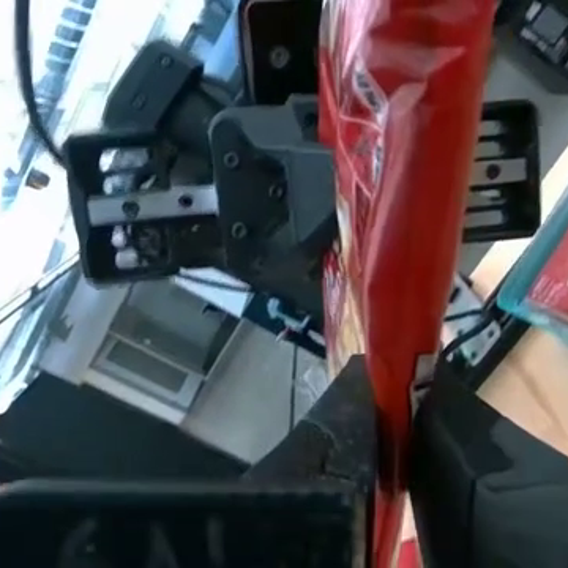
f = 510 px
in-plane offset from the gripper axis to the popcorn bag near (406, 49) - Right 0.1 cm, up 6.2 cm
